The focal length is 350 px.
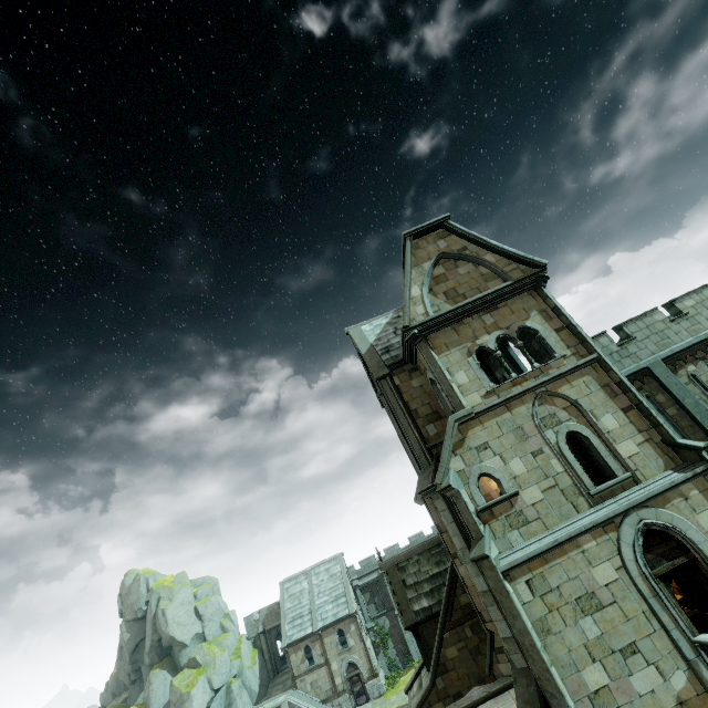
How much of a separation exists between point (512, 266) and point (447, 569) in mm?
17185

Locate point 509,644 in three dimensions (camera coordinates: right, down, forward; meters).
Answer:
(5.14, 9.60, 11.70)

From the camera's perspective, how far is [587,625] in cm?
988

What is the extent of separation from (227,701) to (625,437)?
4748 cm

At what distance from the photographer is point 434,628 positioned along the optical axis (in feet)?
62.6

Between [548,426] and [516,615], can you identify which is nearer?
[516,615]

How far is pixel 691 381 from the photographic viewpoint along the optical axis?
49.2ft

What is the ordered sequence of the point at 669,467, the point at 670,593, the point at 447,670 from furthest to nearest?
the point at 447,670 > the point at 669,467 > the point at 670,593

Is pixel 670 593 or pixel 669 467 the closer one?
pixel 670 593

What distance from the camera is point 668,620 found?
31.7ft

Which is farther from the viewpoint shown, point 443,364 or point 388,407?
point 388,407

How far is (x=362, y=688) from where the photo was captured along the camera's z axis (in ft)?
125

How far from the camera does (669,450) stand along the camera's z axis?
11727 millimetres

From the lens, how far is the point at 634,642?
961 centimetres

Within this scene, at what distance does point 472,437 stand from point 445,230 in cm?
974

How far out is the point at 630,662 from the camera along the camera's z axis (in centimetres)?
945

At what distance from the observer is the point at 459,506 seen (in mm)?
11844

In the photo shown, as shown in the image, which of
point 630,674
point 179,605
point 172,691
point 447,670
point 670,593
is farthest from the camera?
point 179,605

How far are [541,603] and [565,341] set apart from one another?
29.6 ft

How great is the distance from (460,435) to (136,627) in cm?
5597

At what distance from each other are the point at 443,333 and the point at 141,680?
236 ft

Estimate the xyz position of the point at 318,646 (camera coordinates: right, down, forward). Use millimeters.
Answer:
(-3910, 31823, 38500)

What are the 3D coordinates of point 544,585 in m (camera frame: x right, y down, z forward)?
(5.61, 6.81, 10.41)
